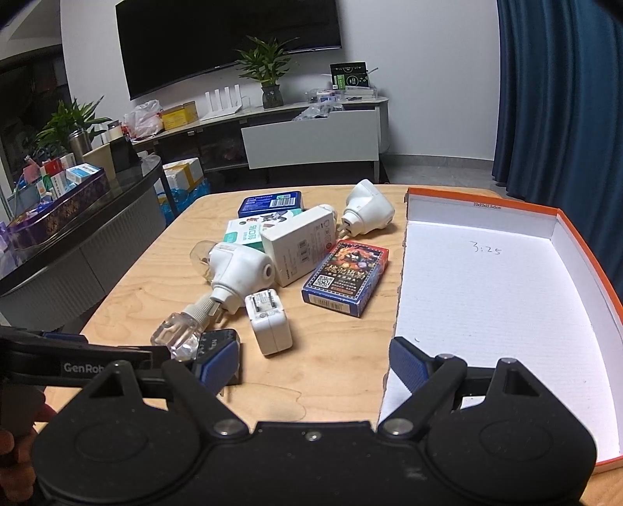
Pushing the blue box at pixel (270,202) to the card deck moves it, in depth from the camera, closer
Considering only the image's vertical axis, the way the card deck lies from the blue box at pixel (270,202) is down.
